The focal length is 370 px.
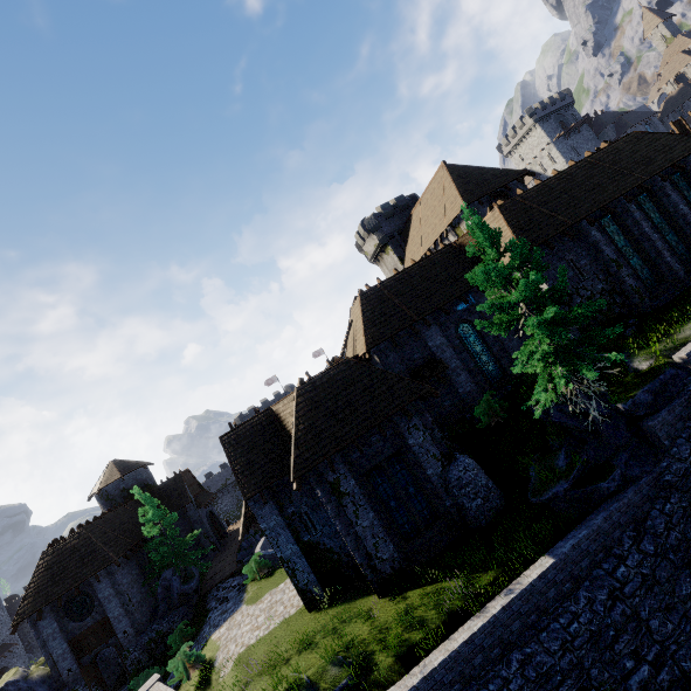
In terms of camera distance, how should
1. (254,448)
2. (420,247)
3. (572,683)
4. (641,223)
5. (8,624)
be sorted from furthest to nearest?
(8,624) → (420,247) → (641,223) → (254,448) → (572,683)

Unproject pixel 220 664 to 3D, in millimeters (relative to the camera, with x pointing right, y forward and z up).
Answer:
(-5879, 17782, -14907)

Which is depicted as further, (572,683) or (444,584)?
(444,584)

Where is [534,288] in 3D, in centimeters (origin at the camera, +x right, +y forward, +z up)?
(691, 1374, 211)

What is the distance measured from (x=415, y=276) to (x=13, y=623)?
3477 cm

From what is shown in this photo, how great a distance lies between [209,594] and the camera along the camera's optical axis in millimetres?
28278

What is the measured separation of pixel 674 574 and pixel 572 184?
1941 centimetres

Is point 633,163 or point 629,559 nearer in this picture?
point 629,559

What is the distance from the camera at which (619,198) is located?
20.6 m

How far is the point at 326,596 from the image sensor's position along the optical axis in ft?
53.5

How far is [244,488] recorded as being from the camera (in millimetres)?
17786

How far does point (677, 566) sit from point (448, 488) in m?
7.40

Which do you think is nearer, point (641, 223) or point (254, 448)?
point (254, 448)

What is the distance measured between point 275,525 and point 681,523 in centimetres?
1543

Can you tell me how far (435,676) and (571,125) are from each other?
87293 mm

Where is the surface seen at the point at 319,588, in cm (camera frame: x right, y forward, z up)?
(-122, 1756, -1122)

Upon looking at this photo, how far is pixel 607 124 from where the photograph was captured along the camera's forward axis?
70.5 meters

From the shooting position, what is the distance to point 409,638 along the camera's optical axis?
12467 millimetres

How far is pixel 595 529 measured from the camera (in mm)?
12481

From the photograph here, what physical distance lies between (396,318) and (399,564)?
38.3 ft

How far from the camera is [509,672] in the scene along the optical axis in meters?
10.9

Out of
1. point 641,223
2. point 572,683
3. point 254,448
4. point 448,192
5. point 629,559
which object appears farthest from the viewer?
point 448,192

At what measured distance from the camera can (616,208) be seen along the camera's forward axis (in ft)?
67.7
